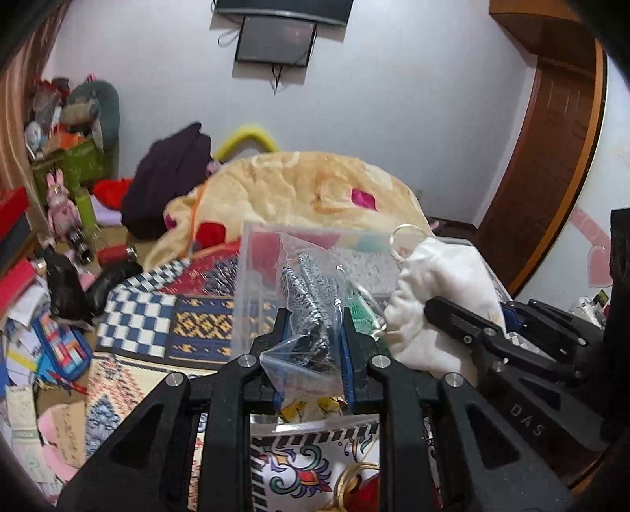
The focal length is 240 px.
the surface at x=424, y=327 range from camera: 135 mm
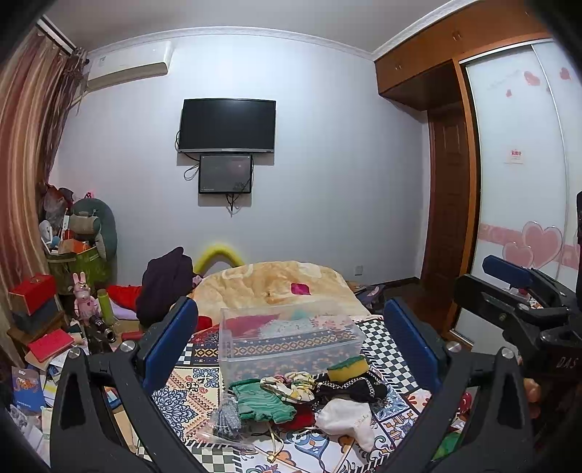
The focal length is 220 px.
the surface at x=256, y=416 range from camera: 212 mm
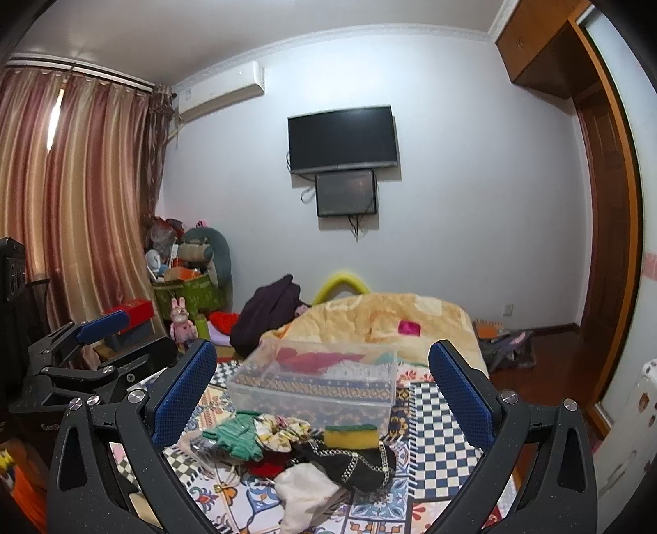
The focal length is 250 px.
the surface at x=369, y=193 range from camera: 1554 mm
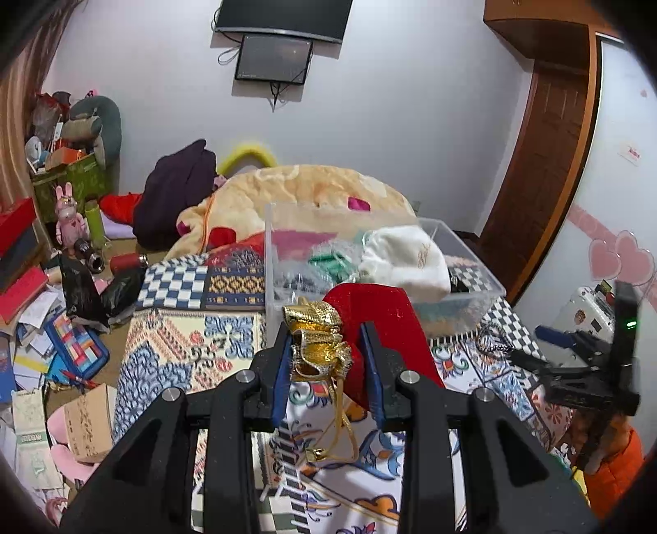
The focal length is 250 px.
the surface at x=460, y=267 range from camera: 312 mm
